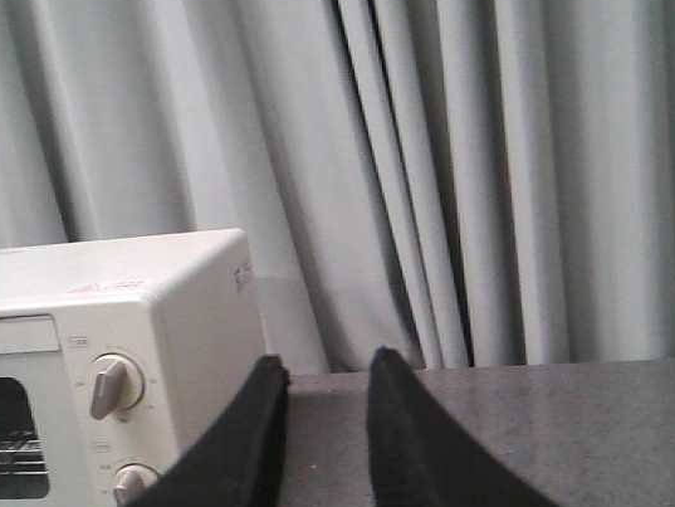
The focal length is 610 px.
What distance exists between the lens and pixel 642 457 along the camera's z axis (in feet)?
1.62

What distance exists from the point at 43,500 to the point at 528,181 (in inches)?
20.57

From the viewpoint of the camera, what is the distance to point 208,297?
0.45 meters

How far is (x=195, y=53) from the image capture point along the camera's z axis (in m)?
0.66

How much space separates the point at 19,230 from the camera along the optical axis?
736 mm

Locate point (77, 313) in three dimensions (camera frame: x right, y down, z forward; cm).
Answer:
(-15.9, 3.7, 37.8)

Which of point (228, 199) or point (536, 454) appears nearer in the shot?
point (536, 454)

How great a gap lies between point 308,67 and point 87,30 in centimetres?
25.0

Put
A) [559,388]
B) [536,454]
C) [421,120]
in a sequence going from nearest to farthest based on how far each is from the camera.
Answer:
[536,454], [559,388], [421,120]

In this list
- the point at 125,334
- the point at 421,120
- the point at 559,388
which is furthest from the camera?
the point at 421,120

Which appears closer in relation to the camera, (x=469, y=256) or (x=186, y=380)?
(x=186, y=380)

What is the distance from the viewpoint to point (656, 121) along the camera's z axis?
631 mm

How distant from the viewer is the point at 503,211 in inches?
27.37

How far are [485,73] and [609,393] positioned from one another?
35.0cm

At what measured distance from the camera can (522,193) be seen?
0.66m

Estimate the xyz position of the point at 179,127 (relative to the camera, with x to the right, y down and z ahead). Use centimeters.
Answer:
(-18.2, -14.5, 70.4)

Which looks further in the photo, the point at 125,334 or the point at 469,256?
the point at 469,256

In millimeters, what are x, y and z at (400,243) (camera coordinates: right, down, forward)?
(71, -12, 698)

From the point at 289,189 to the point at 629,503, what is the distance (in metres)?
0.47

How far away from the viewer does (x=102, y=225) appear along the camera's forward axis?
28.55 inches

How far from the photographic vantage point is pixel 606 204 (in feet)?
2.19

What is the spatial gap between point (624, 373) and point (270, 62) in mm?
506

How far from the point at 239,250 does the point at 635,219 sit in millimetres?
418
